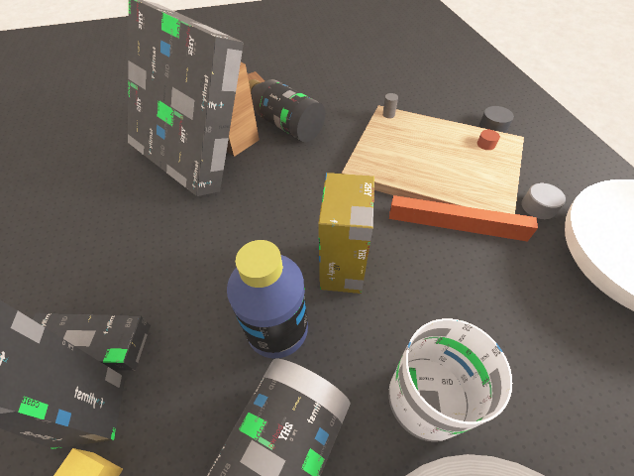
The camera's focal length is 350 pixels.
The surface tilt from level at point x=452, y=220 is 90°.
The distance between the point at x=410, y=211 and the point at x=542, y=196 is 0.15 metres.
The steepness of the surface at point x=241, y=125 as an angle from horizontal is 90°.
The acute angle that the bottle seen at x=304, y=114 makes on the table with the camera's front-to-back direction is 46°.
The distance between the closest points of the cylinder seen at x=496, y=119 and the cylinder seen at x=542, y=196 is 0.11 metres.
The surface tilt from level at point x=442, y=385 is 0°.
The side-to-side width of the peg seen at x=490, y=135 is 0.02 metres.
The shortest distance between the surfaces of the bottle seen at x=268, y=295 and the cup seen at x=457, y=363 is 0.08 metres.
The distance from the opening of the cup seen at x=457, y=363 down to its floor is 0.08 metres.
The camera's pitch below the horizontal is 53°.
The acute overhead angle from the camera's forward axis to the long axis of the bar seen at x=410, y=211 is 75°.
